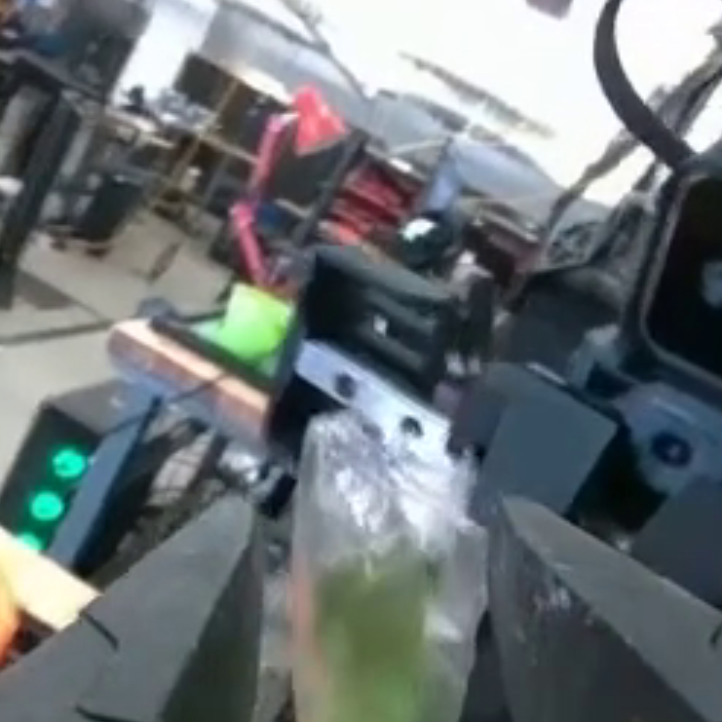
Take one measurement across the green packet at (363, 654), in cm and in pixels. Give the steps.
True span ~ 2.2 cm
Edge pixels: (290, 650), (471, 660)
Span in the image = sqrt((471 - 290)**2 + (660 - 650)**2) = 181 px
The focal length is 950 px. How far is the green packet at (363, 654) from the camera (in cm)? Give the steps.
Distance = focal length * true span / span in the image = 950 * 2.2 / 181 = 11.5 cm
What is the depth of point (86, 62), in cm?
504.9
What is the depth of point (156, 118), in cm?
519.5
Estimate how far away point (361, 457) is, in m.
0.126
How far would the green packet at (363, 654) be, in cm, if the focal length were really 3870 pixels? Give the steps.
Distance = focal length * true span / span in the image = 3870 * 2.2 / 181 = 47.0 cm
